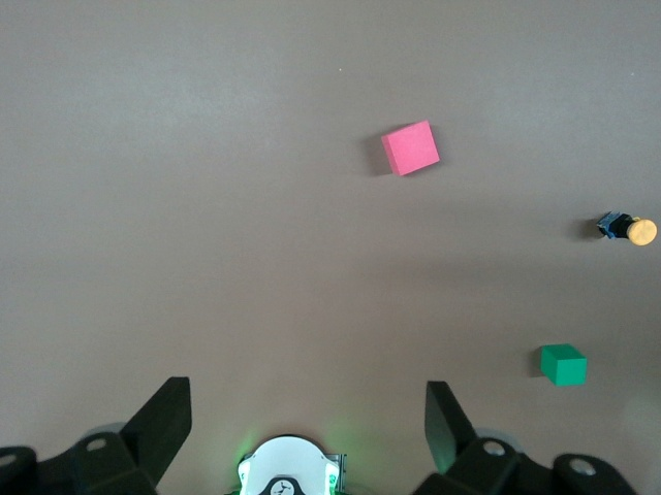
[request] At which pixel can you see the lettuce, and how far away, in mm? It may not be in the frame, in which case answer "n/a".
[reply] n/a
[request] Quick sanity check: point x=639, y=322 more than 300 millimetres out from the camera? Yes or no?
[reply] Yes.
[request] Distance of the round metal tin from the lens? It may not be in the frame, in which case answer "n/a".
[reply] n/a
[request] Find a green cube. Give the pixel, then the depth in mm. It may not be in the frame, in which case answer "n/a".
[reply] x=563, y=363, 656 millimetres
